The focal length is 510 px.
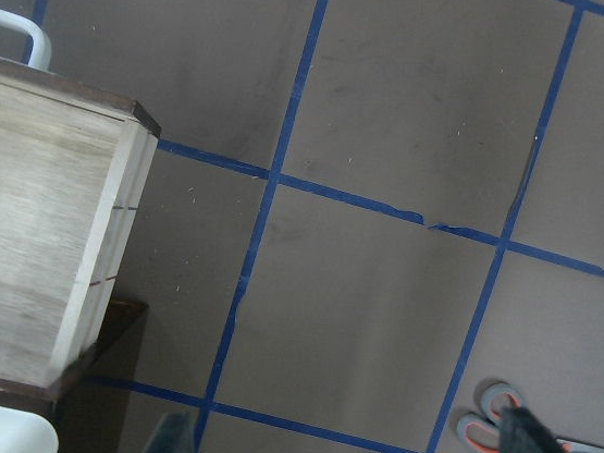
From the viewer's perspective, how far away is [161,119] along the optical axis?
47.5cm

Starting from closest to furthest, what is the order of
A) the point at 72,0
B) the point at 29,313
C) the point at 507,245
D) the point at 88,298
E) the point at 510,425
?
the point at 510,425 < the point at 88,298 < the point at 29,313 < the point at 72,0 < the point at 507,245

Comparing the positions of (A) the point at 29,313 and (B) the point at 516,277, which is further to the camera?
(B) the point at 516,277

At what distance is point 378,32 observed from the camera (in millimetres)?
476

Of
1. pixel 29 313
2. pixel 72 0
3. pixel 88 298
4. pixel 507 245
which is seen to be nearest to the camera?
pixel 88 298

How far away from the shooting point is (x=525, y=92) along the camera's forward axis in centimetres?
49.0

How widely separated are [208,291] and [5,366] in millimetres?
184

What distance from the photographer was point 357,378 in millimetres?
511

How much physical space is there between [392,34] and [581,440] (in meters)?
0.466

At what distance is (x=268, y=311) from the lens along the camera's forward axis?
49.9 centimetres

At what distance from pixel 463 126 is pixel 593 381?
0.303 m

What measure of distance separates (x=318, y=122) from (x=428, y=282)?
7.55 inches

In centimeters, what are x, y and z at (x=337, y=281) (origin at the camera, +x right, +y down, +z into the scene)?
(3.6, 5.5, 50.0)

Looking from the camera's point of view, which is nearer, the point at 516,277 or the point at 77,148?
the point at 77,148

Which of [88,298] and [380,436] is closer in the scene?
[88,298]

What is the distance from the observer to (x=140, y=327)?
494mm

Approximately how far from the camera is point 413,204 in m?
0.496

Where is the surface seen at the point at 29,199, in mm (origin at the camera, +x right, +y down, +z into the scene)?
(-194, -19, 361)

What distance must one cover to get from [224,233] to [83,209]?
151mm

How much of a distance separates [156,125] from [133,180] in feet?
0.146

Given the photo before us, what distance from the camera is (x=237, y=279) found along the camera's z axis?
494 mm

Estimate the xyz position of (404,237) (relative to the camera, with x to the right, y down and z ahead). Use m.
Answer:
(0.101, 0.011, 0.499)

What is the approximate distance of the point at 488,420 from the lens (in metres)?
0.523
